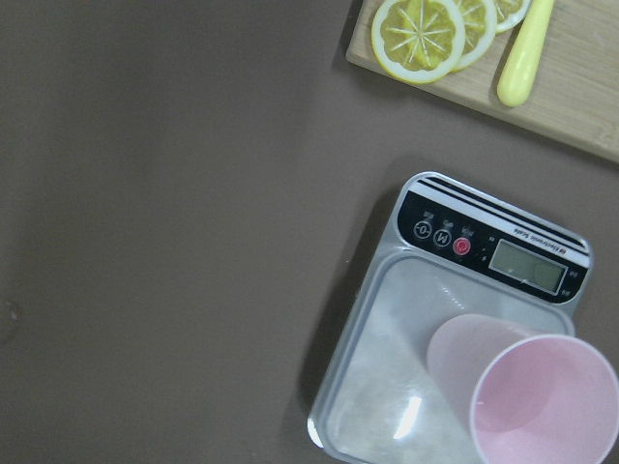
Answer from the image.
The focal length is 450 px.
Report the depth value at the spot at 60,60. [meters]
0.284 m.
How far is the spot at 406,264 away from the spot at 332,436? [meters]
0.120 m.
Depth to the spot at 210,217, please. [meters]
0.303 m.
